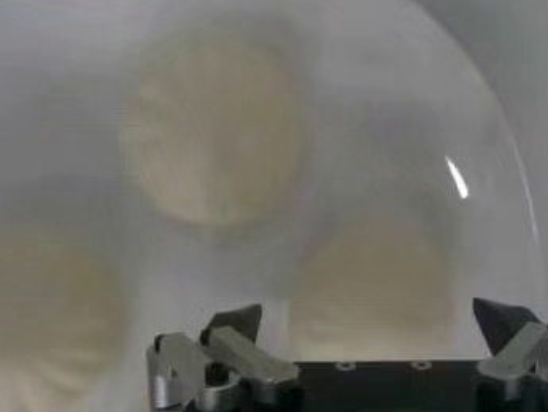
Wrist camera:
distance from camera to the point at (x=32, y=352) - 231 mm
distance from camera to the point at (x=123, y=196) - 238 mm
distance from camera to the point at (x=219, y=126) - 242 mm
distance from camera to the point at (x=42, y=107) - 228 mm
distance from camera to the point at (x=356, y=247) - 253 mm
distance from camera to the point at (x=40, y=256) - 233 mm
